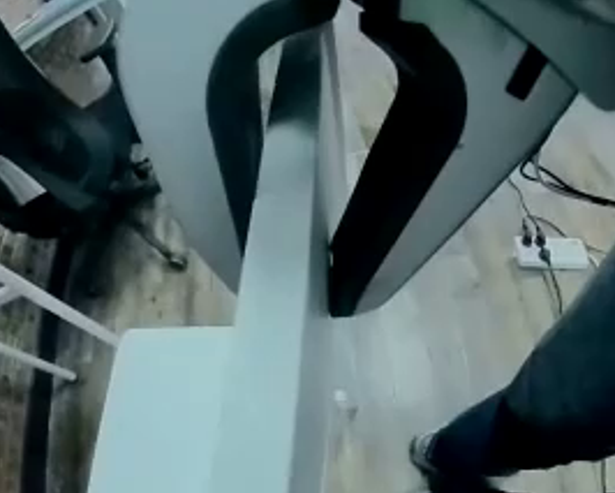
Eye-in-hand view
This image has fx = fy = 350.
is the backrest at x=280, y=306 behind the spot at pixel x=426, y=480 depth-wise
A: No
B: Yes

A

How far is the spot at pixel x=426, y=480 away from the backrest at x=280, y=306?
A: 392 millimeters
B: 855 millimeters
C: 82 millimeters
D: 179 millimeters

B

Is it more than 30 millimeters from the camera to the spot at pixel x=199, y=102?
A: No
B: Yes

B

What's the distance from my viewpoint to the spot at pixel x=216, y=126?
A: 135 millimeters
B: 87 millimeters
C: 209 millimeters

B

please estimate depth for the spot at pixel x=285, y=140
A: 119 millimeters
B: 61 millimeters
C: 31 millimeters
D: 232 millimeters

A

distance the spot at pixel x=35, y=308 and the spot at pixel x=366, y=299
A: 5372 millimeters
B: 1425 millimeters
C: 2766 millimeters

B

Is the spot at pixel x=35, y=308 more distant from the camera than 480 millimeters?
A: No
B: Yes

B

